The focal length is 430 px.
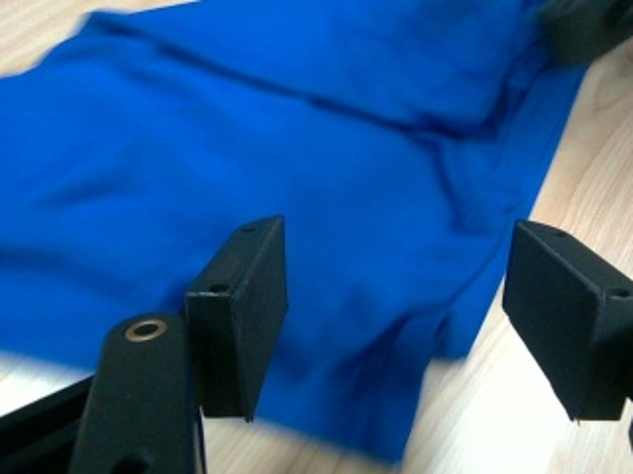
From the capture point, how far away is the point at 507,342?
0.149 meters

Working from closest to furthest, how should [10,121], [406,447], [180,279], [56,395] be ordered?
[56,395], [406,447], [180,279], [10,121]

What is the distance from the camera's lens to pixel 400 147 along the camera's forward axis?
18.5cm

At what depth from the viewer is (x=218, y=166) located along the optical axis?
18.2 centimetres

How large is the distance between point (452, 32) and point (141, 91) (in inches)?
6.10

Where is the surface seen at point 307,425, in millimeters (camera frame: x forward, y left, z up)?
(140, 3, -61)

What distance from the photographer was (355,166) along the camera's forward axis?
18.1 cm

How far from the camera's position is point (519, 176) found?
6.98 inches

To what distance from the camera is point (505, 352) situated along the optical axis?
14.8 centimetres

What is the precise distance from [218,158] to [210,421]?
0.333 feet

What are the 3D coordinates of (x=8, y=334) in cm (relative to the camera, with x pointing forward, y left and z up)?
(15.6, 10.4, -3.3)

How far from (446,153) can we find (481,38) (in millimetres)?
74

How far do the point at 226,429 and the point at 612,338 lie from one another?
0.116m

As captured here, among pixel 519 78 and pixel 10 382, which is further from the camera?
pixel 519 78

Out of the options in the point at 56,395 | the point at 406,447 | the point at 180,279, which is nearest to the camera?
the point at 56,395

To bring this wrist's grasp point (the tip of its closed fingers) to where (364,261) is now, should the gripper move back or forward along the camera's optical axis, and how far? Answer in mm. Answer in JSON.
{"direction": "forward", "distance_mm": 51}

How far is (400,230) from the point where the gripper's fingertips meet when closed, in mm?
58

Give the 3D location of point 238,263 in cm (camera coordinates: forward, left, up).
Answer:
(8.1, 1.4, -0.5)

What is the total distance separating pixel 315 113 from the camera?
7.62 inches

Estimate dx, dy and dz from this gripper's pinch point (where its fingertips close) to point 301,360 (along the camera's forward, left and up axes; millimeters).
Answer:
(36, 26, -35)

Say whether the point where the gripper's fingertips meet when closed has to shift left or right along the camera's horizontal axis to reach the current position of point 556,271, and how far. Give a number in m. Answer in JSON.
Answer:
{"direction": "right", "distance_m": 0.025}

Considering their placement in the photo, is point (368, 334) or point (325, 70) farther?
point (325, 70)

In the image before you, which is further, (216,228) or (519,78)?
(519,78)

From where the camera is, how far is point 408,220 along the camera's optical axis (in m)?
0.170

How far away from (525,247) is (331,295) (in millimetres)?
81

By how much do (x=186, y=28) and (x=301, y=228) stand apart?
12.0 centimetres

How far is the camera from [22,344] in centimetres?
15.5
